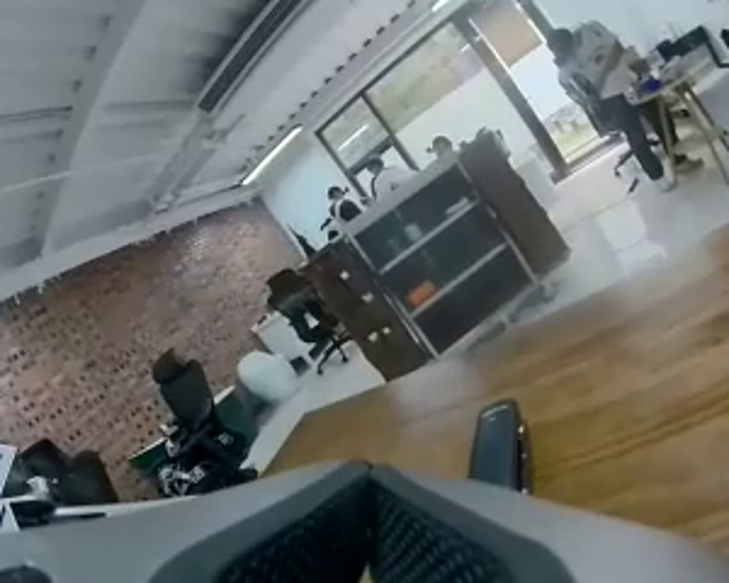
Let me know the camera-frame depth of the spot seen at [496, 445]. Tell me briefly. Around 0.32 m.
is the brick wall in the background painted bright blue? no, the brick wall is a reddish brown.
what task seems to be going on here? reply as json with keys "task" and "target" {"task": "reaching toward or moving away from an item on the table", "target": "dark elongated object"}
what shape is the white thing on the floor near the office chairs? round, like a ball
